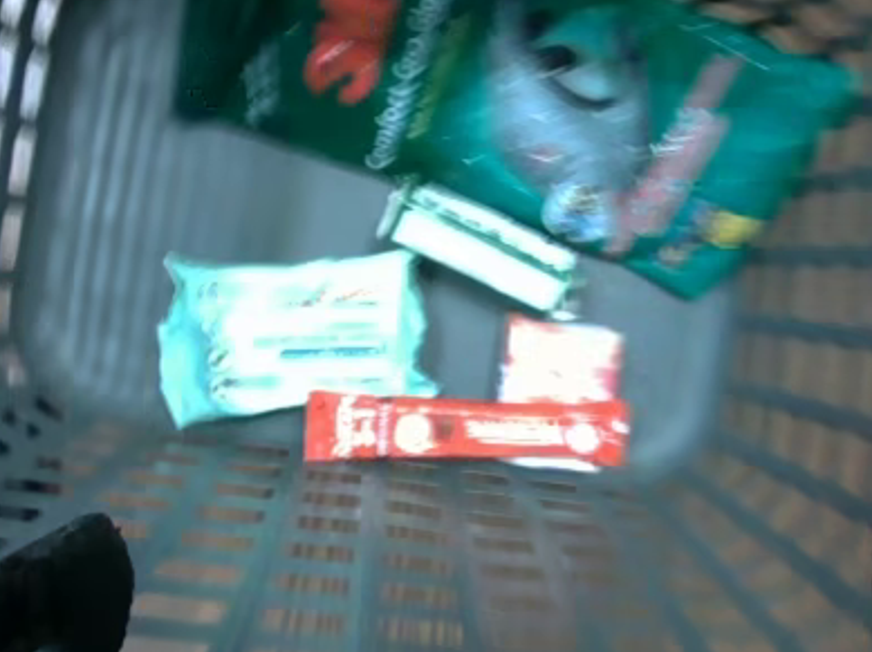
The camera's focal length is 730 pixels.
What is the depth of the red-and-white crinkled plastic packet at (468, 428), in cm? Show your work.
Actual span ≈ 16.6 cm
Edge pixels: (305, 426), (626, 431)
Span in the image = √((626 - 305)² + (431 - 426)²) = 321 px
Distance from the camera = focal length · actual span / span in the image = 730 · 16.6 / 321 = 37.8 cm
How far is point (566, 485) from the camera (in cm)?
36.1
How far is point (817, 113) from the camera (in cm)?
33.1
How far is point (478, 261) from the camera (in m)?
0.373
